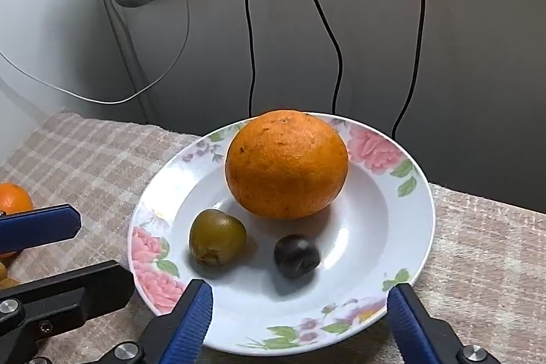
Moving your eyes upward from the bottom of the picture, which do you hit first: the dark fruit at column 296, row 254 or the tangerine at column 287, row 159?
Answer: The dark fruit.
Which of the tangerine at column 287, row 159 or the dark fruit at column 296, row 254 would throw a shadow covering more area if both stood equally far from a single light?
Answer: The tangerine.
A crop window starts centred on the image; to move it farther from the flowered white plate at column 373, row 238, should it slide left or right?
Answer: Left.
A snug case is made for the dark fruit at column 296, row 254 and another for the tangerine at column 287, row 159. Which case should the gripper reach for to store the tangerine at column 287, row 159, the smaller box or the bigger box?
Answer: The bigger box.
